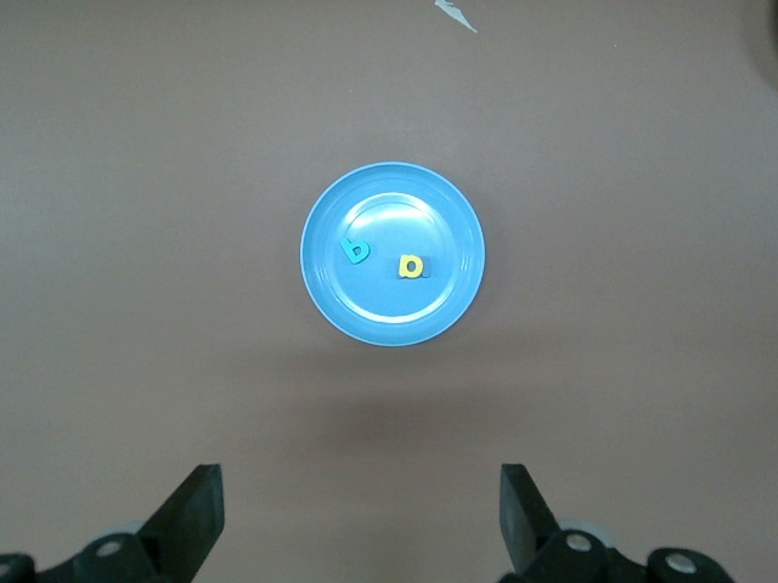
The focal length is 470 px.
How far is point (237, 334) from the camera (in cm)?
54.4
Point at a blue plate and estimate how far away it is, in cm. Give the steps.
Location: (393, 254)
Edges: (327, 189), (457, 318)
Span in the image = √((457 - 327)² + (318 - 189)²) = 183 px
True span ≈ 19.7 cm
Depth = focal length · true span / span in the image = 470 · 19.7 / 183 = 50.6 cm
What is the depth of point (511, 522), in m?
0.14
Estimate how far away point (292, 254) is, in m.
0.53
